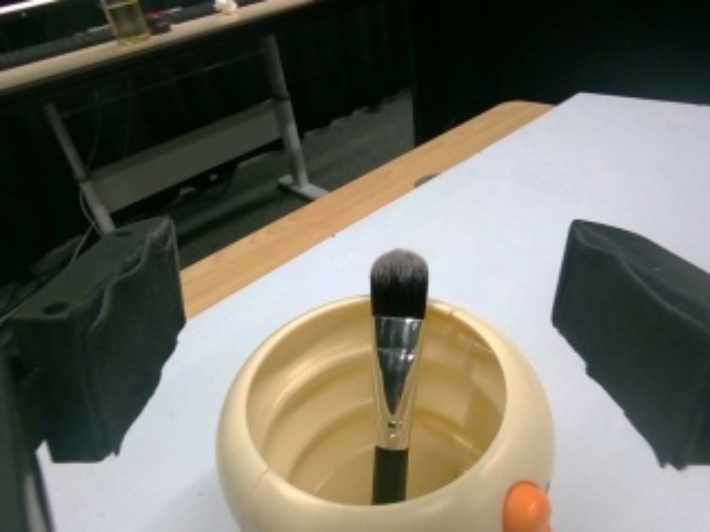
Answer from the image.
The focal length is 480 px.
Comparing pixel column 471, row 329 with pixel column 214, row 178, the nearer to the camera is pixel column 471, row 329.
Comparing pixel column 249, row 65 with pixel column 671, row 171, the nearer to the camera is pixel column 671, row 171.
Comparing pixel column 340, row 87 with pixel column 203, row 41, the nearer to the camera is pixel column 203, row 41.
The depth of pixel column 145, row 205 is 7 feet.
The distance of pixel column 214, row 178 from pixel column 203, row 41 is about 4 feet.
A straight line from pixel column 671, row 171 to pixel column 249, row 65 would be 5 feet long.
